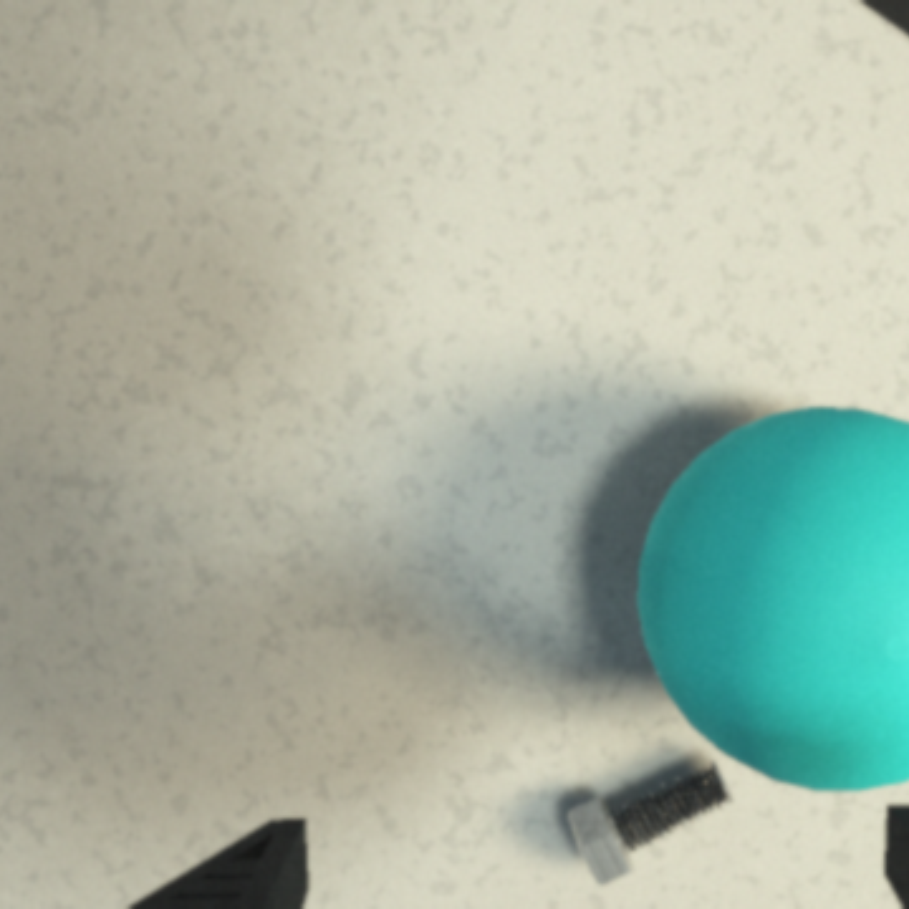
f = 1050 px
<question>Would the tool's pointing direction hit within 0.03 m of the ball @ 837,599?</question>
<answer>No.</answer>
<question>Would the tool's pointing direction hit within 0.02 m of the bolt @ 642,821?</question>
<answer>No.</answer>
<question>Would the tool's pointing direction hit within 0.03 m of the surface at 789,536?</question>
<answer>No.</answer>
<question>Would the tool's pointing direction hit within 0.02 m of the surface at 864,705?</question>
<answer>No.</answer>
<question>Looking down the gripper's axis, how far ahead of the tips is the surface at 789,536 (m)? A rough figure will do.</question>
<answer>Only counting the approach direction, the surface at 789,536 is forward of the fingertip plane by 0.03 m.</answer>
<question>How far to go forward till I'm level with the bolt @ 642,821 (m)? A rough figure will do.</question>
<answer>Along the gripper's pointing direction, the bolt @ 642,821 lies ahead of the fingertips by 0.08 m.</answer>
